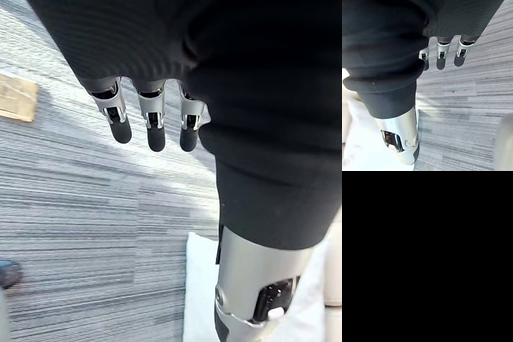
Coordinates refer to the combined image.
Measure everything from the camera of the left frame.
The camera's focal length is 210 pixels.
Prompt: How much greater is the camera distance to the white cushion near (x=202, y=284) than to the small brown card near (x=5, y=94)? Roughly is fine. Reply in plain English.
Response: Relative to the camera, the white cushion near (x=202, y=284) is deeper than the small brown card near (x=5, y=94) by 0.10 metres.

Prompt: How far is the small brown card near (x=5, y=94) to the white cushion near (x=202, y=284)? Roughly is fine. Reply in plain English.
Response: The direct distance between the small brown card near (x=5, y=94) and the white cushion near (x=202, y=284) works out to 0.70 metres.

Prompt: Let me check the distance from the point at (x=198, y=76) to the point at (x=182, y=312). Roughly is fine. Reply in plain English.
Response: The actual distance between the point at (x=198, y=76) and the point at (x=182, y=312) is close to 0.75 metres.

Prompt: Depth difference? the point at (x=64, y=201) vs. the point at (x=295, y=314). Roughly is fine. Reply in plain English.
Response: From the camera, the point at (x=64, y=201) is more distant than the point at (x=295, y=314) by 0.12 metres.

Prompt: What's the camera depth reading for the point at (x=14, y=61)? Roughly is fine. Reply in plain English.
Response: Seen from the camera, the point at (x=14, y=61) lies at a depth of 0.56 metres.

